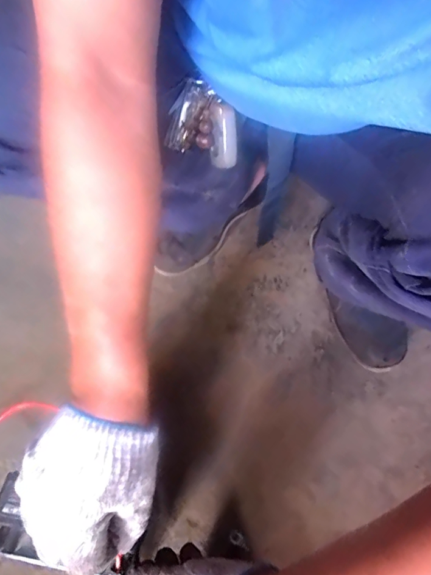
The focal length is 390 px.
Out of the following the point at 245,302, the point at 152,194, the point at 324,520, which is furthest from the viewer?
the point at 245,302

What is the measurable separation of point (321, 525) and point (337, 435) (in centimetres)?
10.6

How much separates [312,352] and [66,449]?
0.363m

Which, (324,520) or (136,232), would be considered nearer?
(136,232)

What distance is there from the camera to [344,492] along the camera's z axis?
443 mm

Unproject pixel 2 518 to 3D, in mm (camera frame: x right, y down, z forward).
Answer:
(-190, 205, 340)

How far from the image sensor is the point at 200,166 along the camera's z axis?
533 mm

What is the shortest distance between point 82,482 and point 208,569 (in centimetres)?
10.8

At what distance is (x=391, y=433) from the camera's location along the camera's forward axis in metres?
0.480

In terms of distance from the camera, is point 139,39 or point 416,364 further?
point 416,364

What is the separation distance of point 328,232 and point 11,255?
48.3 centimetres

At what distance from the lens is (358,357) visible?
516mm

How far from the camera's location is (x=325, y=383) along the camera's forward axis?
1.704 ft

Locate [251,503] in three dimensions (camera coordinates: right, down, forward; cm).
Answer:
(4.0, 24.4, 43.1)

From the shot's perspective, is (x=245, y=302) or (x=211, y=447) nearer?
(x=211, y=447)

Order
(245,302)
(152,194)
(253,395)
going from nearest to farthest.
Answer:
1. (152,194)
2. (253,395)
3. (245,302)

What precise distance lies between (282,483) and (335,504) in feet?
0.204

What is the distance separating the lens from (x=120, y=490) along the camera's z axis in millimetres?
271

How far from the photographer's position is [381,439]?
0.477 meters

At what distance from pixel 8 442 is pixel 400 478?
0.466 metres

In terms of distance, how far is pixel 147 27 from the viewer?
26.4 cm

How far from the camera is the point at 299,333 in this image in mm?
558

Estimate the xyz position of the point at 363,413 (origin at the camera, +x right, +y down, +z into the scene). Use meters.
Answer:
(0.193, 0.164, 0.499)
